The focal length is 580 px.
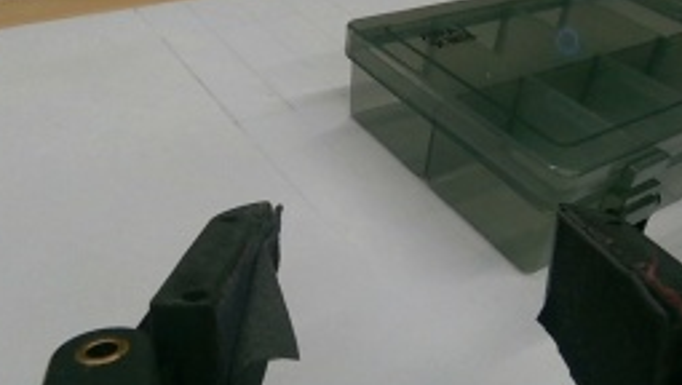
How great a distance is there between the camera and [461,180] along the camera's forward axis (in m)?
0.228

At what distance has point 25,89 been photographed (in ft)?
0.961

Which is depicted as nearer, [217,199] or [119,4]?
[217,199]

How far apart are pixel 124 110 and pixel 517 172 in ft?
0.619

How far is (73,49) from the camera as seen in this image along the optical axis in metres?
0.329

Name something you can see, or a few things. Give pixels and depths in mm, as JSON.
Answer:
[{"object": "box", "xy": [592, 89], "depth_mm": 271}]

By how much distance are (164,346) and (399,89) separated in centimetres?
18.6

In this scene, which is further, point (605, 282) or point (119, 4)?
point (119, 4)

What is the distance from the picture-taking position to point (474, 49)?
0.855ft

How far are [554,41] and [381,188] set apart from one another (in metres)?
0.120

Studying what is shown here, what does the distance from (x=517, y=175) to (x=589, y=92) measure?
104 millimetres

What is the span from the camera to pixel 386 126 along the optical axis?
10.40 inches

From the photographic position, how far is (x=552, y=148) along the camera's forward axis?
19.2cm

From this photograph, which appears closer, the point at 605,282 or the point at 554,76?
the point at 605,282

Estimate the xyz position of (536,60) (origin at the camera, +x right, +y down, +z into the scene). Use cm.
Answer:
(9.8, -6.6, 29.2)

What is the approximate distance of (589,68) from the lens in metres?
0.266

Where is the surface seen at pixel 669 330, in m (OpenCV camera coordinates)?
(0.040, 0.017, 0.068)

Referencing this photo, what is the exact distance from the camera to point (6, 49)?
32.4 centimetres
